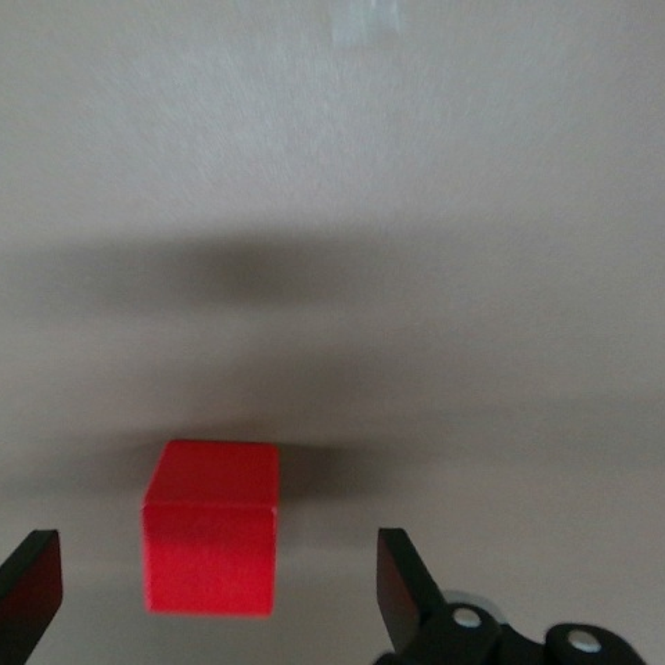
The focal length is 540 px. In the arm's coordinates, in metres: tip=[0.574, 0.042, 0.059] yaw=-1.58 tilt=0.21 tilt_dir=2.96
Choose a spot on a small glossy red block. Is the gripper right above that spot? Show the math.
Small glossy red block: at (211, 499)
Spot straight below the gripper: (236, 431)
Error right in the image ≈ -0.007 m
Error up in the image ≈ -0.006 m
Image right, in the arm's axes = (cos(yaw), sin(yaw)) = (cos(-1.58), sin(-1.58)) = (-0.009, -1.000)
Image up, in the arm's axes = (-sin(yaw), cos(yaw)) = (1.000, -0.009)
Move = error right × image right + error up × image up = -0.007 × (-0.009, -1.000) + (-0.006) × (1.000, -0.009) = (-0.006, 0.007) m
New position = tip + move = (0.574, 0.042) + (-0.006, 0.007) = (0.568, 0.049) m
Length of the move = √((-0.006)² + 0.007²) = 0.009 m
Lined up (within 0.02 m)? 0.009 < 0.02, so yes
